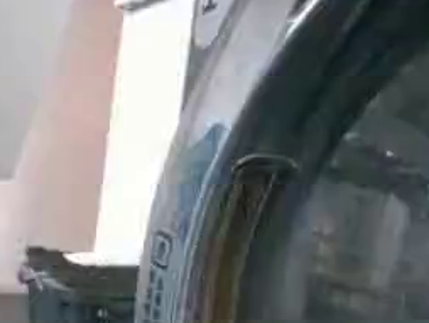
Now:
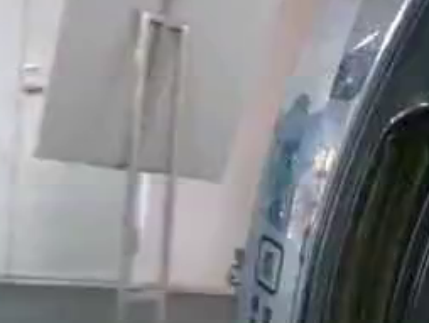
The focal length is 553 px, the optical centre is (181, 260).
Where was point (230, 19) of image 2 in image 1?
[22, 18]
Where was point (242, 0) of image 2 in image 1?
[34, 2]
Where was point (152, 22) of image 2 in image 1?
out of view
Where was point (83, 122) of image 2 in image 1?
out of view
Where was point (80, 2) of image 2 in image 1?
out of view
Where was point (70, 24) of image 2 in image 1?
out of view
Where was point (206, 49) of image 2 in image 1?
out of view
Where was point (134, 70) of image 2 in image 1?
out of view
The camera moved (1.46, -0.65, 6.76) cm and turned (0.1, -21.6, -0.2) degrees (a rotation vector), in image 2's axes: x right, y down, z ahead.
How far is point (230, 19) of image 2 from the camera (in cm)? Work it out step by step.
In image 1: (22, 18)
Lens distortion: small
Corrected for the turn = (22, 18) rotated by (-0.1, 21.6, 0.2) degrees = (236, 27)
Disparity in y = 27 - 19 = 8 px, too small to triangulate
Estimated depth ≈ 144.4 cm
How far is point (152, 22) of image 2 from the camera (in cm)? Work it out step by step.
In image 1: out of view, so can't triangulate
Estimated depth ≈ 132.5 cm
